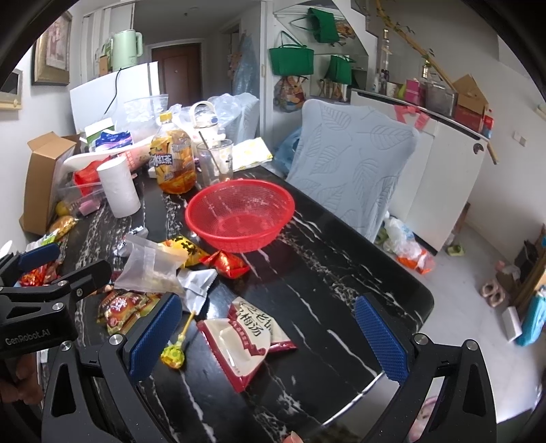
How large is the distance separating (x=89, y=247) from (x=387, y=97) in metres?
1.816

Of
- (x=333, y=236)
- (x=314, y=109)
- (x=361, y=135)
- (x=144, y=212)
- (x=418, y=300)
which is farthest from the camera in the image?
(x=314, y=109)

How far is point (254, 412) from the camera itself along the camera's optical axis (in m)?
0.157

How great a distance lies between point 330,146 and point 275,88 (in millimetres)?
1598

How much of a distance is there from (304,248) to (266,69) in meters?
1.996

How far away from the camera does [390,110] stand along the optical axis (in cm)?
116.0

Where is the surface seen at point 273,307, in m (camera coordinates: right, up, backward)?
(0.006, -0.096, -0.259)

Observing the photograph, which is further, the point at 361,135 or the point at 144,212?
the point at 361,135

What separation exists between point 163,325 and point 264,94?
7.146ft

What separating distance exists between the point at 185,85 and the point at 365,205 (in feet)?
12.628

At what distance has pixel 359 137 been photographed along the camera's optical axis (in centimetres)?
57.4

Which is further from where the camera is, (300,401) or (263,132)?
(263,132)

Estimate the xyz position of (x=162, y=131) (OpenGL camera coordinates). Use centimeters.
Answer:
(-23.5, 22.6, -38.6)

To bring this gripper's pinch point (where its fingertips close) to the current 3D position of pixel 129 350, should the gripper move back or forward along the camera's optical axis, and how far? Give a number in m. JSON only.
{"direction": "back", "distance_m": 0.071}

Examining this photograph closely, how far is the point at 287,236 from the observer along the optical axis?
1.193 feet

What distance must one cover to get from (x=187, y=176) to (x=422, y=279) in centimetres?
150.0

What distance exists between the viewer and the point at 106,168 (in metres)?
0.326

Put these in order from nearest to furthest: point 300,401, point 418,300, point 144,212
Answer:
point 300,401, point 418,300, point 144,212

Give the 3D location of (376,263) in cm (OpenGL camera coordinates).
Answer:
(17.9, -5.2, -31.4)

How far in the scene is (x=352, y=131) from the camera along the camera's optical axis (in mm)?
590

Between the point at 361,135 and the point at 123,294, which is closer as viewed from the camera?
the point at 123,294

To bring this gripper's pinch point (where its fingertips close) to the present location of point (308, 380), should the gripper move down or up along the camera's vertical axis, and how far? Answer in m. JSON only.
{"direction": "down", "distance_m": 0.124}

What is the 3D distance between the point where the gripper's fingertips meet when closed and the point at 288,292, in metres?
0.157

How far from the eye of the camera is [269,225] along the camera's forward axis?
14.83 inches

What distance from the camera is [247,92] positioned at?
6.113 feet

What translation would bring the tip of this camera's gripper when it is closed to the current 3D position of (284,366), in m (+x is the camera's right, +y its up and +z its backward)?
(0.016, -0.111, -0.070)

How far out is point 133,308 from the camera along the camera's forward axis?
7.82 inches
